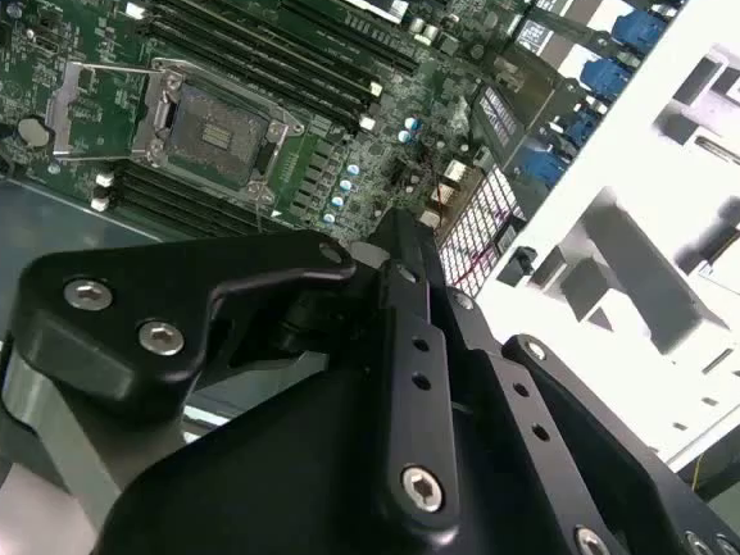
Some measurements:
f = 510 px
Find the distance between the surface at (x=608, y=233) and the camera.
Close to 36.7 centimeters.
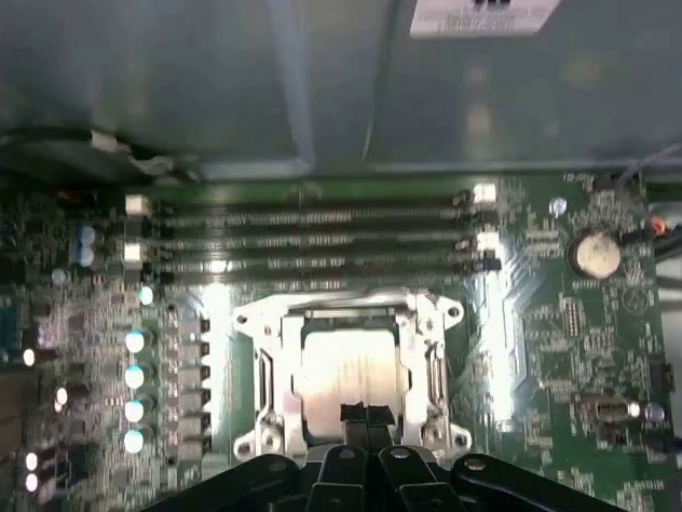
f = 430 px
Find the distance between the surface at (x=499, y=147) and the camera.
Close to 17.5 centimeters.
